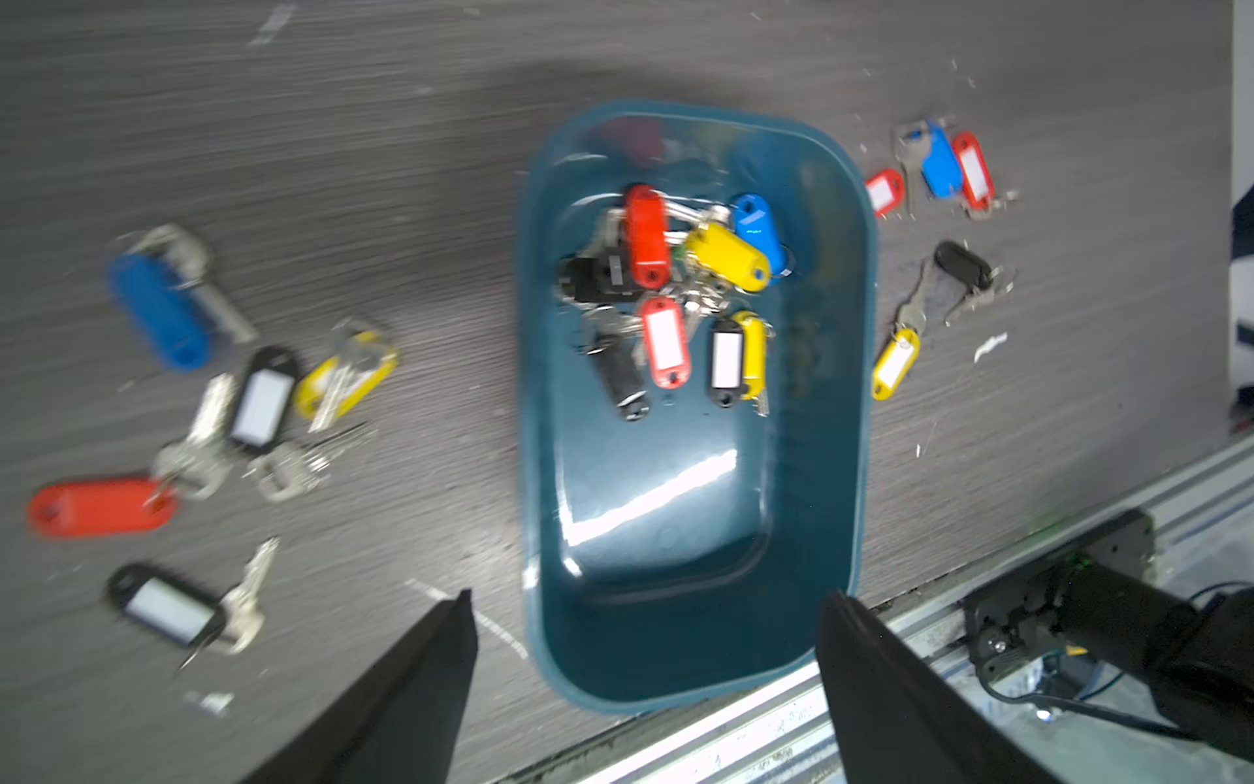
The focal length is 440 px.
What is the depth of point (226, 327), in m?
0.20
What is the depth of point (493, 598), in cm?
24.0
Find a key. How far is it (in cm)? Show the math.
Pixel: (661, 340)
Edge pixels: (660, 296), (672, 388)
Apparent span = sqrt((672 - 660)^2 + (388 - 296)^2) = 93 px
Real span ≈ 4.9 cm
Distance = focal length * real span / apparent span = 440 * 4.9 / 93 = 23.2 cm
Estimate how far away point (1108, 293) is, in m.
0.34
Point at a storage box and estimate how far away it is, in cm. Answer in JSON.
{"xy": [834, 406], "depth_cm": 22.7}
